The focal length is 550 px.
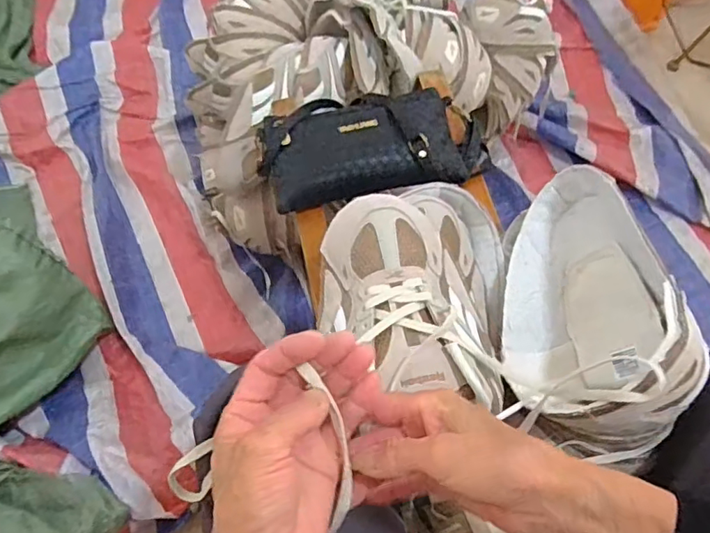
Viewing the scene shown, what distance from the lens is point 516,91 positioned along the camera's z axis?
2.933ft

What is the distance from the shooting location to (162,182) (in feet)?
3.48

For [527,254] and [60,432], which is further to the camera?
[60,432]

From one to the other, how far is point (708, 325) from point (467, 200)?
2.151ft

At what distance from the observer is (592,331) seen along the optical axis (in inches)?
19.43

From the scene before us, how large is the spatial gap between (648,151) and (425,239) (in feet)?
2.47

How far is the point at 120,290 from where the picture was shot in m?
0.92

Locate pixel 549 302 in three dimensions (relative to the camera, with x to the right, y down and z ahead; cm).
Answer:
(18.1, 3.6, 50.8)

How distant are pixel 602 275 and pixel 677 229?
0.60 m

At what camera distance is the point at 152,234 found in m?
1.01

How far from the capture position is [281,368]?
309mm

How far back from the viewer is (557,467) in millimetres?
263

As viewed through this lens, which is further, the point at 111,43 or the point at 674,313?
the point at 111,43

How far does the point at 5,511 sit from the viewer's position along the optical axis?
0.68 metres

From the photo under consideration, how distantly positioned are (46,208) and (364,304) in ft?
2.79

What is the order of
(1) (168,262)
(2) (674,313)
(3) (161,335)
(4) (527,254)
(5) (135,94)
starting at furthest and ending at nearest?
1. (5) (135,94)
2. (1) (168,262)
3. (3) (161,335)
4. (4) (527,254)
5. (2) (674,313)

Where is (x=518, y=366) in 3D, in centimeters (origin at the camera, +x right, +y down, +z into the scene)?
(14.6, 9.1, 48.1)

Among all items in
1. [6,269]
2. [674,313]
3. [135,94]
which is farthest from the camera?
[135,94]

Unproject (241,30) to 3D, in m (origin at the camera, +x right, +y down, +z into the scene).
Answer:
(-0.156, -0.319, 0.815)

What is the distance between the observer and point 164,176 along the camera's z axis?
106.6 centimetres

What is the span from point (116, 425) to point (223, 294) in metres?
0.27

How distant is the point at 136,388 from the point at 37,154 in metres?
0.54

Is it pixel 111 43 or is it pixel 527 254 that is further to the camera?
pixel 111 43
